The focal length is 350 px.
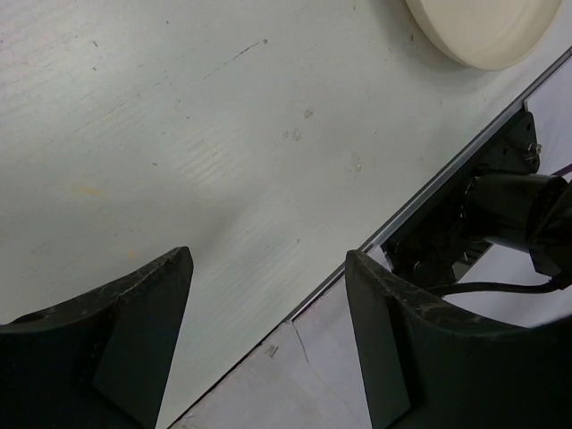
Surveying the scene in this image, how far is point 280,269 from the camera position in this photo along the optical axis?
23.3cm

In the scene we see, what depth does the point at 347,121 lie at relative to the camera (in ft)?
0.764

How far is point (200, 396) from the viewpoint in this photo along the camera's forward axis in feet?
0.745

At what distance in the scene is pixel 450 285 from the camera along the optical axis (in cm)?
31.5

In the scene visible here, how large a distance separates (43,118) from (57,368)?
0.130 metres

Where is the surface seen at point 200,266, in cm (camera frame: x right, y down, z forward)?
(-4.6, 2.8, 20.4)

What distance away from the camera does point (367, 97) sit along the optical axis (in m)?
0.237

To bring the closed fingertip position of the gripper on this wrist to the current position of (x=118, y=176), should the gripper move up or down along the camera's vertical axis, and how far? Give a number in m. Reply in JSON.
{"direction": "up", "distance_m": 0.037}

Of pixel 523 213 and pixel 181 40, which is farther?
pixel 523 213

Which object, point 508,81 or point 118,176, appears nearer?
point 118,176

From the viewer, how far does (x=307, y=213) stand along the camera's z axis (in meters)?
0.234

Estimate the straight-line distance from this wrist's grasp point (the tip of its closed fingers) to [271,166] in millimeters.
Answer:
79

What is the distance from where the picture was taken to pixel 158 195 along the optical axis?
183 mm

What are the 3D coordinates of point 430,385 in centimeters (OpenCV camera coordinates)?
(2.8, 3.2, 6.5)

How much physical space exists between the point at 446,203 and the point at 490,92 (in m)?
0.106

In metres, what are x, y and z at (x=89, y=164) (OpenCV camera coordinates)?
(-0.089, -0.025, 0.164)

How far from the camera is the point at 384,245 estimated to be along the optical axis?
0.279 meters

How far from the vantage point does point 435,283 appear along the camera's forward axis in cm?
31.3

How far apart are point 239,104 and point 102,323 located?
0.145m

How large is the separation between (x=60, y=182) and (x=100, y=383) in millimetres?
116

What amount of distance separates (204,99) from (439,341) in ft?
0.535

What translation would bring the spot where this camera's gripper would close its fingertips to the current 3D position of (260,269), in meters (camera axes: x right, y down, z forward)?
(-0.007, 0.016, 0.076)

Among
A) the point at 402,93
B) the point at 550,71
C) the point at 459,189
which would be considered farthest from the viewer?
the point at 550,71

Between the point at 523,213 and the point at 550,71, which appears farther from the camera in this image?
the point at 550,71

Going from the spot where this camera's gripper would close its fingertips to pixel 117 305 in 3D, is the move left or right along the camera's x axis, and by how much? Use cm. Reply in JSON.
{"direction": "left", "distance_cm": 3.5}

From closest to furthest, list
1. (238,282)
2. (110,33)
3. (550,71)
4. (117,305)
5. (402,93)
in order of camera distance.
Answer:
(117,305) < (110,33) < (238,282) < (402,93) < (550,71)

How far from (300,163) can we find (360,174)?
0.052m
